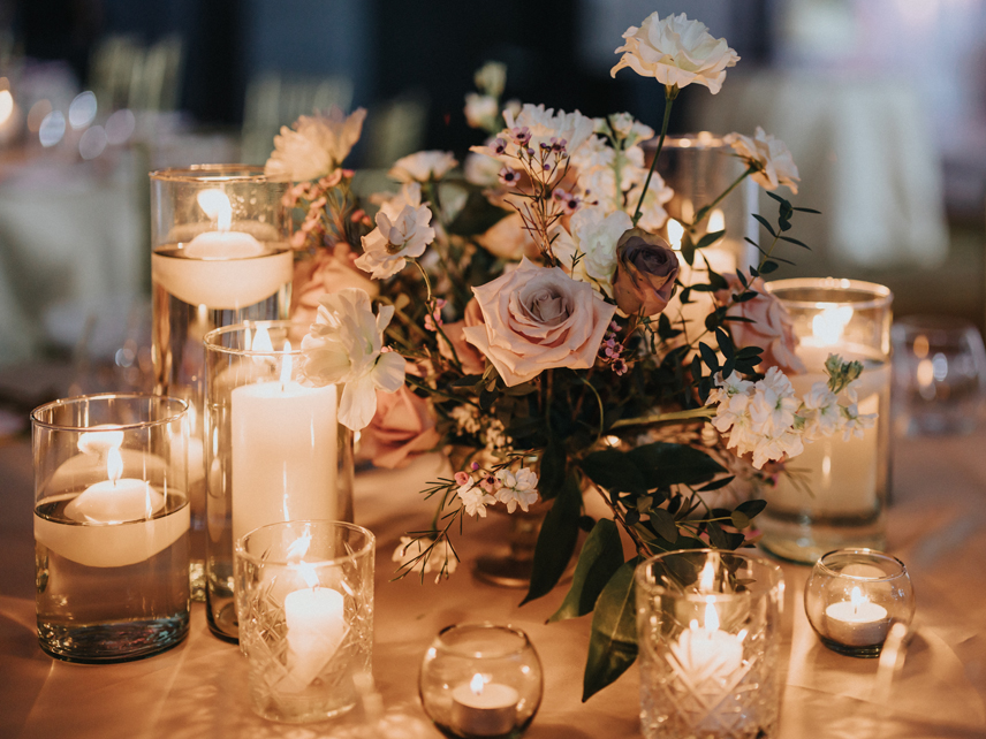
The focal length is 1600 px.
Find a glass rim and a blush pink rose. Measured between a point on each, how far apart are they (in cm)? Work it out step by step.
Glass rim: pixel (108, 427), depth ≈ 96.4 cm
Blush pink rose: pixel (538, 321), depth ≈ 92.1 cm
Offset across the image ≈ 26.7 cm
Depth offset = 96.4 − 92.1 = 4.3 cm
Distance = √(offset across the image² + depth offset²) = √(26.7² + 4.3²) = 27.0 cm
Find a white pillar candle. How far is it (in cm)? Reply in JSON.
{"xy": [282, 452], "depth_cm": 101.5}
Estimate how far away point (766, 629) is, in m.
0.89
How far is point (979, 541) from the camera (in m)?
1.21
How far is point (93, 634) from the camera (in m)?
0.99
